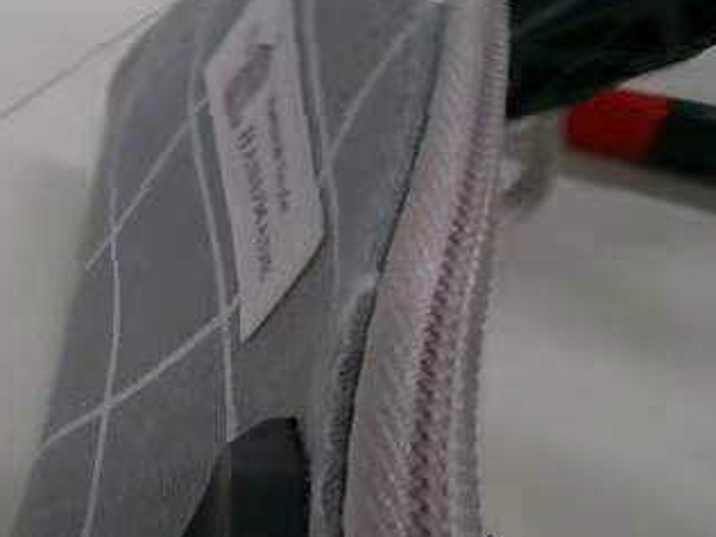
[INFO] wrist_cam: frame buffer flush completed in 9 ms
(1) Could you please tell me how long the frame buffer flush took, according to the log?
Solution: The frame buffer flush took 9 ms.
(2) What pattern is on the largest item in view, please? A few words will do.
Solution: Crossing white grid lines
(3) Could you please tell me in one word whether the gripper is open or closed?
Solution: Open
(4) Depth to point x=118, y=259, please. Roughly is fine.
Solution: 0.18 m
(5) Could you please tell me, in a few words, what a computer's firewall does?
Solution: Filters network traffic
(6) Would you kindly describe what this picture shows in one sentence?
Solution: A close-up shows a grey fabric pouch with white lines, a pale zip and a white label on a pale surface, with dark gripper fingers near it and a red and black object to the right.
